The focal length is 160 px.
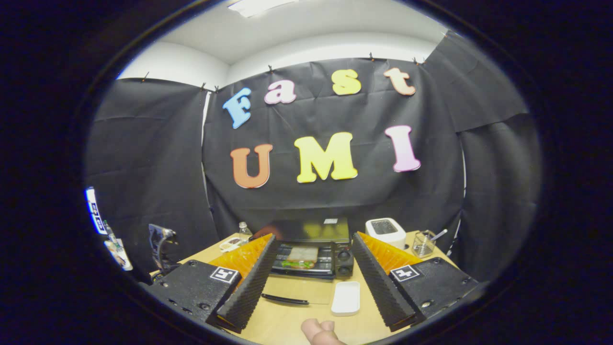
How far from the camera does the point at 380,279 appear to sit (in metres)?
0.07

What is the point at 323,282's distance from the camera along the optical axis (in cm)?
39.0

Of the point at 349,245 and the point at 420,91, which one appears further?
the point at 420,91

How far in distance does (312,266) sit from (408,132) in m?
0.92

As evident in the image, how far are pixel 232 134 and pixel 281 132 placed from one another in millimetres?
379

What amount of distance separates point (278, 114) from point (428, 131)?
3.194 feet

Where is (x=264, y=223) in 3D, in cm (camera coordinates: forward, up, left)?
(89.6, -32.8, 27.1)

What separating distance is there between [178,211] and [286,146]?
882 millimetres

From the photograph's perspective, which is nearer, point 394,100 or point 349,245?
point 349,245

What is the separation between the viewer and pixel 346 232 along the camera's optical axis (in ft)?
1.61

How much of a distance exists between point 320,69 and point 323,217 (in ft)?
3.79

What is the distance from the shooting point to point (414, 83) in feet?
2.18

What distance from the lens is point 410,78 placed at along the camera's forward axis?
669 mm

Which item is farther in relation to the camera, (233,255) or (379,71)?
(379,71)

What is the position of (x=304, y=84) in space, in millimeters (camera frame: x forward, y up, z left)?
(884, 725, 21)

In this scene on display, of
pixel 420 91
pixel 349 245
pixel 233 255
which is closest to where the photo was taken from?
pixel 233 255

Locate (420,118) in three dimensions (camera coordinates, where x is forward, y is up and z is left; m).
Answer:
(0.692, 0.407, -0.700)

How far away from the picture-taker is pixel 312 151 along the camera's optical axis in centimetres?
88.7

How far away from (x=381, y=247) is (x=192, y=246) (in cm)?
119.3

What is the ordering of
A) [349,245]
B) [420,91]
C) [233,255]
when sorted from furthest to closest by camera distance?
[420,91], [349,245], [233,255]

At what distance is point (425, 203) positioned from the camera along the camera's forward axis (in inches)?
28.40

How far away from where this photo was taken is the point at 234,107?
96.7 cm

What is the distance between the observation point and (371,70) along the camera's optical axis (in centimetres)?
76.4
